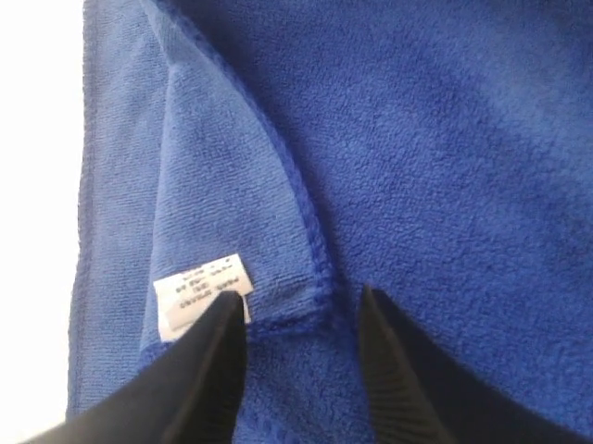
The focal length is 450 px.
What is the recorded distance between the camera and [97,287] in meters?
0.16

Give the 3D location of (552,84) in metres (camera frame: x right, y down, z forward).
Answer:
(0.064, -0.029, 0.114)

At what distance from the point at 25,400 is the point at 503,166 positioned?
7.49 inches

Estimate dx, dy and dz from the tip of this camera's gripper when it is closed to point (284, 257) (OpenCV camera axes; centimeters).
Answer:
(-0.4, -1.6, 0.6)

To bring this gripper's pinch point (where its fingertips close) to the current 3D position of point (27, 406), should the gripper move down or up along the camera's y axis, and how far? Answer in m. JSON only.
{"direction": "down", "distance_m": 0.048}

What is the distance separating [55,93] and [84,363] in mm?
126

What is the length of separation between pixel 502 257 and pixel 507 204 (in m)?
0.01

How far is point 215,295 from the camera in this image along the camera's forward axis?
110 mm

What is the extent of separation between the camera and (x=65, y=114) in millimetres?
206

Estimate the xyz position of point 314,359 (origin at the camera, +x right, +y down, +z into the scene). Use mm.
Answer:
(5, 42, 122)

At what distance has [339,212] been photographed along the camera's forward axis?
0.418ft

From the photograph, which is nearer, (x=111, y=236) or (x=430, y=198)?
(x=430, y=198)

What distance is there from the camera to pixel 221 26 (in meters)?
0.15

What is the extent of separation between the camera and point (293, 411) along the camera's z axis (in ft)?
0.40

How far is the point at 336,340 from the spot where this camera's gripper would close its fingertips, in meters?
0.01

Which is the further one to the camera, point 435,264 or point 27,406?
point 27,406

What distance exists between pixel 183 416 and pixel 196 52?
0.11 metres

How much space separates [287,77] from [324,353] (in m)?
0.08

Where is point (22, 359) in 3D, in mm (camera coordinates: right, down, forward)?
(-109, 63, 185)

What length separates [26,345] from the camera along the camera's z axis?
185mm

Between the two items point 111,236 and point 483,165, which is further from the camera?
point 111,236

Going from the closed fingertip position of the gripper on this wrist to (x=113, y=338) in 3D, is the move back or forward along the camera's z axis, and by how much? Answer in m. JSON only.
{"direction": "forward", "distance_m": 0.031}

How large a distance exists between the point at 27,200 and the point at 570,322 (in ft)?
0.69

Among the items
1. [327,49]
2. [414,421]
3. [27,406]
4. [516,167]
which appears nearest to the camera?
[414,421]

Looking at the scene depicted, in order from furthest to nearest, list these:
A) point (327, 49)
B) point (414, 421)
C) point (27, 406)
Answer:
point (27, 406), point (327, 49), point (414, 421)

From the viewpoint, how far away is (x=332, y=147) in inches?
5.22

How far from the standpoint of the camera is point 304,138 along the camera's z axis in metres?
0.14
